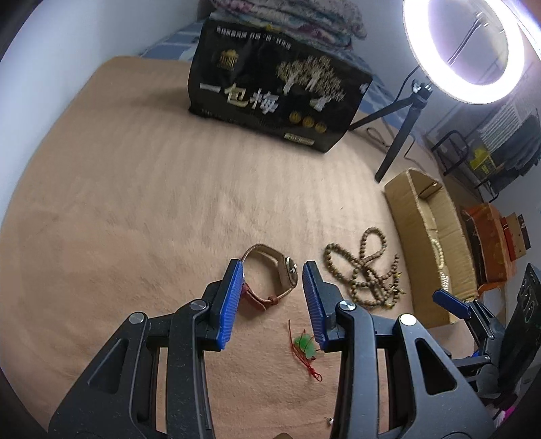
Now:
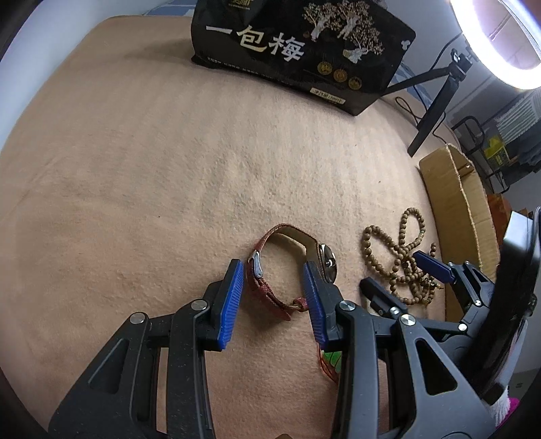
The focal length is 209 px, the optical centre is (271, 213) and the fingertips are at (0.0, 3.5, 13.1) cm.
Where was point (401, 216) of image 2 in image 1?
[362, 235]
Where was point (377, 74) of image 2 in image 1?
[340, 117]
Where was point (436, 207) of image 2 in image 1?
[400, 224]
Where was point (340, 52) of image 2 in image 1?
[307, 103]
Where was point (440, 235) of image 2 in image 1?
[405, 248]
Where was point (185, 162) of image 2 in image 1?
[189, 201]
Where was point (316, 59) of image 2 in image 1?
[288, 110]
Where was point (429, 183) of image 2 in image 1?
[393, 204]
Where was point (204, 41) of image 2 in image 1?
[199, 97]
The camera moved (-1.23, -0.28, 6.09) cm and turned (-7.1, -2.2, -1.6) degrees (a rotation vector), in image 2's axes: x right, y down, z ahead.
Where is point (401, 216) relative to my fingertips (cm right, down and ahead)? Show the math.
Match in image 1: (362, 235)
Lens distortion: too large to triangulate
Depth ≈ 20.4 cm
Right of the camera ≈ 14.7 cm
Down from the camera ≈ 0.4 cm
From the fingertips = (right, down, depth) - fingertips = (14.7, 0.4, 20.4) - (0.0, 3.5, 13.1) = (14.7, -3.1, 7.3) cm
Between the fingers? no
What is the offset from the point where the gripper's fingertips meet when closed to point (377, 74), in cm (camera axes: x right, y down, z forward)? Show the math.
Match in image 1: (340, 117)
Lens distortion: too large to triangulate
Depth ≈ 18.0 cm
Right of the camera ≈ 12.4 cm
Down from the camera ≈ -16.2 cm
From the fingertips = (right, down, depth) - fingertips = (12.4, -16.2, 18.0) - (0.0, 3.5, 13.1) = (12.4, -19.7, 4.9) cm
Between the fingers? no
